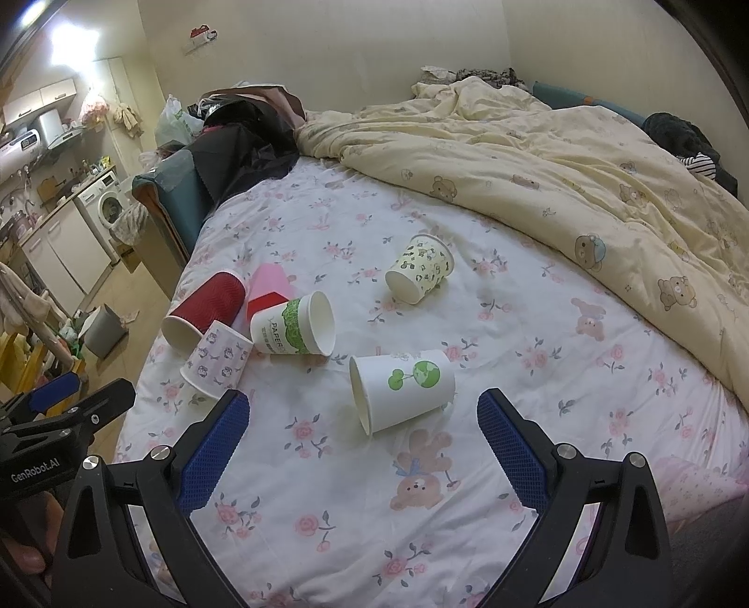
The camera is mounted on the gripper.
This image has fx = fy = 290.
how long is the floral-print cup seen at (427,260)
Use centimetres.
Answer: 9.0 cm
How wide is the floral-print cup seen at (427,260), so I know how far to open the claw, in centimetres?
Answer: 5.7 cm
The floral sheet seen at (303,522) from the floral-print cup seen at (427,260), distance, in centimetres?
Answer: 31.1 cm
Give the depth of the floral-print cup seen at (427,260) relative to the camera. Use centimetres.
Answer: 33.9 cm
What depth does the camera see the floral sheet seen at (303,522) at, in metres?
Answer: 0.198 m
